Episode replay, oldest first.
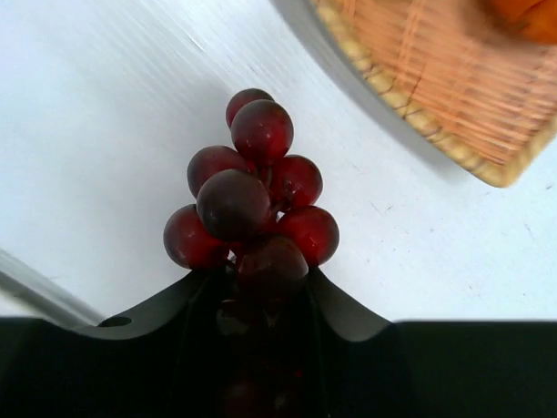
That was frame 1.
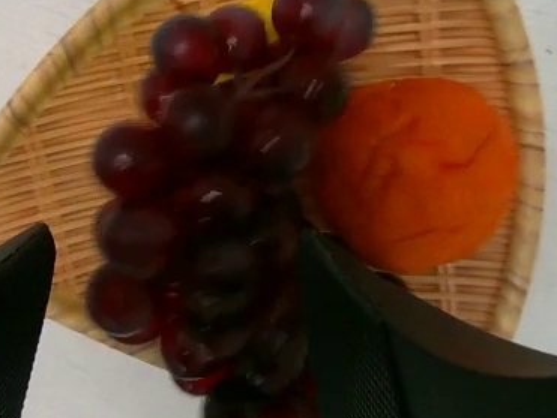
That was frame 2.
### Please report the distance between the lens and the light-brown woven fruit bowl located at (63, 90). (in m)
0.213 m.

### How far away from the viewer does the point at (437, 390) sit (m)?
0.069 m.

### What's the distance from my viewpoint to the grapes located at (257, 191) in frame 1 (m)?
0.108 m.

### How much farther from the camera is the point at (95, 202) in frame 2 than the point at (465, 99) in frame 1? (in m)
0.035 m.

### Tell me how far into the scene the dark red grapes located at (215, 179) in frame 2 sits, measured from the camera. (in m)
0.149 m.

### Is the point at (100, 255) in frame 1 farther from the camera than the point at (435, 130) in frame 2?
Yes.

